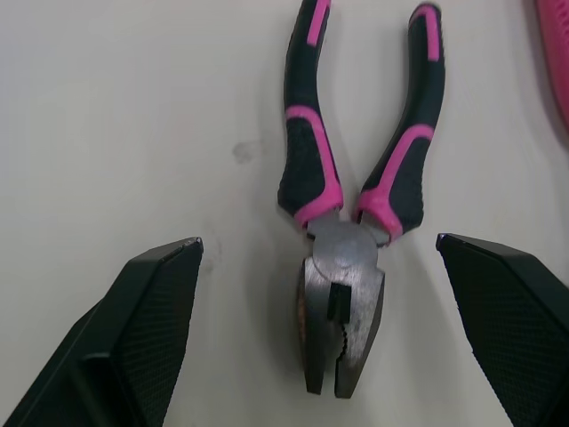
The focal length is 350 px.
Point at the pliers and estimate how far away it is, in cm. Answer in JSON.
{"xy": [340, 279], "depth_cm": 10.9}
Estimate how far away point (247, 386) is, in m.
0.115
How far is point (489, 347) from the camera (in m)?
0.076
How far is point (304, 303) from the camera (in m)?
0.107
